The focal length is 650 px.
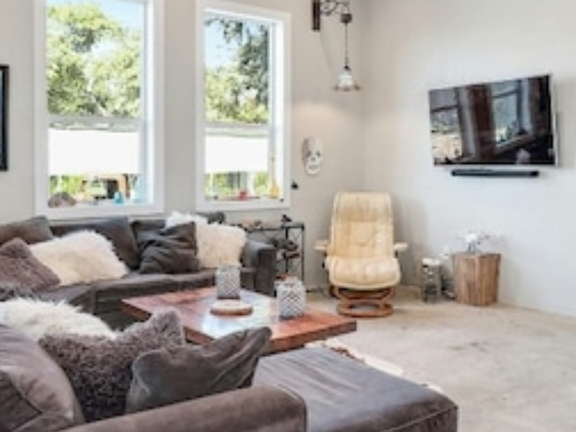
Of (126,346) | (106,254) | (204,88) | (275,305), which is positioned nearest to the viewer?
(126,346)

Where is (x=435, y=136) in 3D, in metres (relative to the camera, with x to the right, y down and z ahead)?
(1.49, -0.79, 6.39)

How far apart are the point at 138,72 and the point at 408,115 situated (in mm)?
2766

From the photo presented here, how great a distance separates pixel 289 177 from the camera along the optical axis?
663cm

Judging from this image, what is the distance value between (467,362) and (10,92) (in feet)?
12.7

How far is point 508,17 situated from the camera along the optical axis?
5.77m

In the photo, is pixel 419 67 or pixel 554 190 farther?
pixel 419 67

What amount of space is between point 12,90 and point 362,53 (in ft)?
12.1

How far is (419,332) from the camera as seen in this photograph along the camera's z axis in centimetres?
501

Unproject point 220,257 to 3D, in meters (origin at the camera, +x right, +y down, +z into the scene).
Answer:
(-0.53, 0.34, 5.40)

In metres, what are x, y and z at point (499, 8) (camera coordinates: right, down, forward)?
(1.96, -1.90, 5.84)

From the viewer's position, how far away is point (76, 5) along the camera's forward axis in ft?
18.0

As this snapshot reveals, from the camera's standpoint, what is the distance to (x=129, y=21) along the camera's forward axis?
18.8ft

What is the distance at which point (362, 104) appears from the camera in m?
7.28

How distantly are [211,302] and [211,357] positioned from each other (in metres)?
2.27

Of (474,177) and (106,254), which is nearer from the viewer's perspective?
(106,254)

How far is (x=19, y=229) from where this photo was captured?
15.9 ft

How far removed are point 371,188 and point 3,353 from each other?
19.3ft

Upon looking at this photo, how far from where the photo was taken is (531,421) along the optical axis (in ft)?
10.5

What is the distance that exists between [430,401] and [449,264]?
432cm

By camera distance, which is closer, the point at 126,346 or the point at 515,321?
the point at 126,346

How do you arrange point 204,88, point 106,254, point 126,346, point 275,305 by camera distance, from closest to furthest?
point 126,346
point 275,305
point 106,254
point 204,88

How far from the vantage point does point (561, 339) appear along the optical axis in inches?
185
